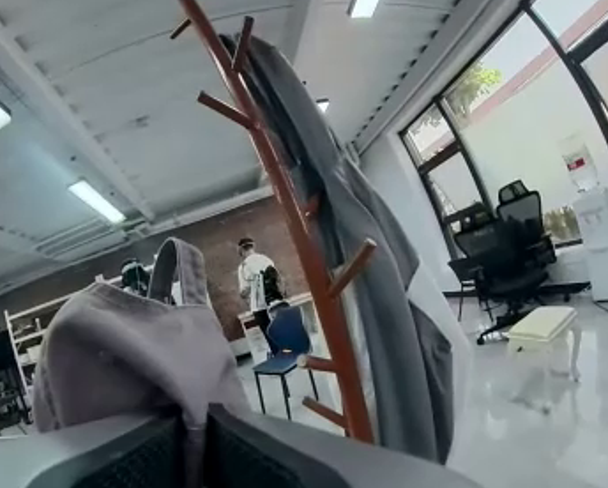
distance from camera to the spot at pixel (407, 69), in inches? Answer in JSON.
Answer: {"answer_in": 132.5}
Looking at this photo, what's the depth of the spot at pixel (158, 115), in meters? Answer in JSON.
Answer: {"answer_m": 2.209}
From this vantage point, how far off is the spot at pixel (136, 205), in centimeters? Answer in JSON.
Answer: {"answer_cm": 325.2}
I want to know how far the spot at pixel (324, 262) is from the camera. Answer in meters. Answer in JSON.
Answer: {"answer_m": 0.405}
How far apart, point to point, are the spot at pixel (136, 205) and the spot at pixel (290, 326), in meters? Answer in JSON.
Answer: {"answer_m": 2.713}
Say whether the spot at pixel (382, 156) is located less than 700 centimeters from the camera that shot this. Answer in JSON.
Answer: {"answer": true}
